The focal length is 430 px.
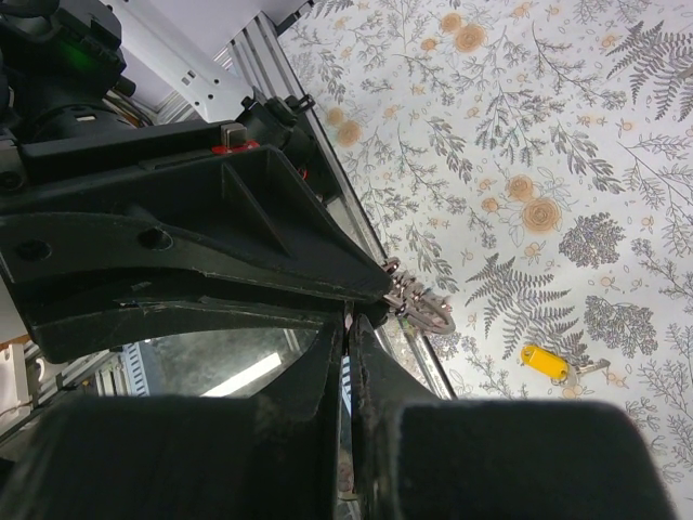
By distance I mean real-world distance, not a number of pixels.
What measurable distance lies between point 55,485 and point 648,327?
1.629 feet

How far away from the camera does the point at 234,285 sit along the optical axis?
6.14 inches

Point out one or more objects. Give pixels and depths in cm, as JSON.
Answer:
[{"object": "yellow key", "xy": [544, 363], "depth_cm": 44.4}]

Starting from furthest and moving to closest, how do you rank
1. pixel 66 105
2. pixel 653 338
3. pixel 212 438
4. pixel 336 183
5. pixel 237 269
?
pixel 336 183, pixel 653 338, pixel 66 105, pixel 237 269, pixel 212 438

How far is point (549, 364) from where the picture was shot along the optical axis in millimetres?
441

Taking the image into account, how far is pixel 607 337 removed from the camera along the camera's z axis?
42.6cm

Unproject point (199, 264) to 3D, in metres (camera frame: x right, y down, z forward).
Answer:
(-0.050, 0.000, 0.140)

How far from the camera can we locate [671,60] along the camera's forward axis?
0.445 metres

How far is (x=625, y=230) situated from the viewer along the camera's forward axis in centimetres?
43.6

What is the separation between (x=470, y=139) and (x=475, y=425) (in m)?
0.544

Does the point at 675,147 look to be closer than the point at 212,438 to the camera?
No

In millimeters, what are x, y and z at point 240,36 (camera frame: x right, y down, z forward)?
(-198, -413, 759)

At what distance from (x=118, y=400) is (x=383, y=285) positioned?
0.116 meters

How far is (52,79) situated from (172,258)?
0.143 m

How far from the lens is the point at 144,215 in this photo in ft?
0.439

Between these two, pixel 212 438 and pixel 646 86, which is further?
pixel 646 86

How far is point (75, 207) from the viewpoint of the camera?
0.422 ft

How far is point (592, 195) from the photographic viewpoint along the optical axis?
17.93 inches
